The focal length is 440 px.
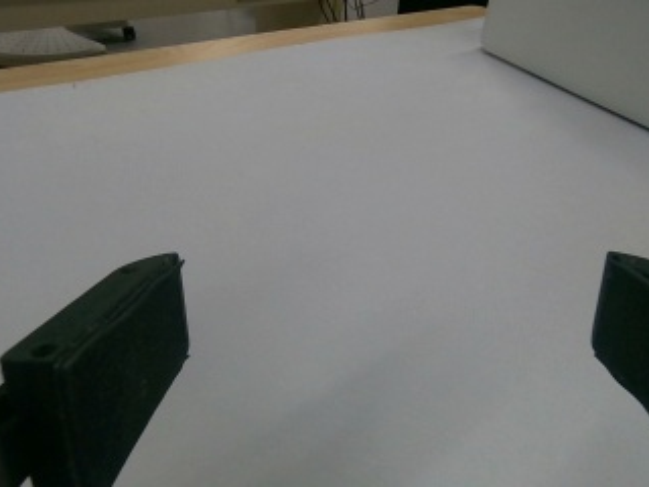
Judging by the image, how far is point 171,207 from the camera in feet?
0.80

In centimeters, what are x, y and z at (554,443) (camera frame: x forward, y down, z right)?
(16.2, 7.6, 8.7)

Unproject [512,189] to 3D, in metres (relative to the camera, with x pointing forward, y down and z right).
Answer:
(0.282, -0.035, 0.123)

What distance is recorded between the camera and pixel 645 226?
0.26 metres

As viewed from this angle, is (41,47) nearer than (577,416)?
No

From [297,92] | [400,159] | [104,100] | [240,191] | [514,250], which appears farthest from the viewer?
[297,92]

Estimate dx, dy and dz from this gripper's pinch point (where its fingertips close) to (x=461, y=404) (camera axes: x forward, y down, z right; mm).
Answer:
(58, 56, 40)

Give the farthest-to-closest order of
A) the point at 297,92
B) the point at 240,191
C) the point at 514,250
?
1. the point at 297,92
2. the point at 240,191
3. the point at 514,250

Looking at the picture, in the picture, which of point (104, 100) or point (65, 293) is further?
point (104, 100)

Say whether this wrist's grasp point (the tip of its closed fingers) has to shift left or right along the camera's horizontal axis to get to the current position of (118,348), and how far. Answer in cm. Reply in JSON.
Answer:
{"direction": "left", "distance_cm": 4.6}

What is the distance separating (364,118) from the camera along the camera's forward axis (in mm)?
336

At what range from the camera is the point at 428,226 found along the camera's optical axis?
0.25 meters

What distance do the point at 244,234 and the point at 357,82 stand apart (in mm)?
213

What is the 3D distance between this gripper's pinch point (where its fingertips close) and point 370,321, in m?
0.09

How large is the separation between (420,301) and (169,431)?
0.12 meters

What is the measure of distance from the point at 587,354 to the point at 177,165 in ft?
0.80

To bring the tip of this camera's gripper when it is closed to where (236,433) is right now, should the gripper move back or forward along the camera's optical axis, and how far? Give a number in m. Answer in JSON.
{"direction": "forward", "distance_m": 0.045}

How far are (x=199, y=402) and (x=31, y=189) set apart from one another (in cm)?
16.7

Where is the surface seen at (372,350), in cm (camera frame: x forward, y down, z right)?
(18.7, 4.5, 2.1)

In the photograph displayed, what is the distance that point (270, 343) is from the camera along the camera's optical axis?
7.33 inches

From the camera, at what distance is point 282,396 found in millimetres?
169

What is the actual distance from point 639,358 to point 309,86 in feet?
1.10

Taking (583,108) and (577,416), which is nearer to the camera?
(577,416)

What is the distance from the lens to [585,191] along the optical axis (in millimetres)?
285

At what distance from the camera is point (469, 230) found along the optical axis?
24.8 cm

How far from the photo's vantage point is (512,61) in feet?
1.43

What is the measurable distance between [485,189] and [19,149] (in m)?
0.29
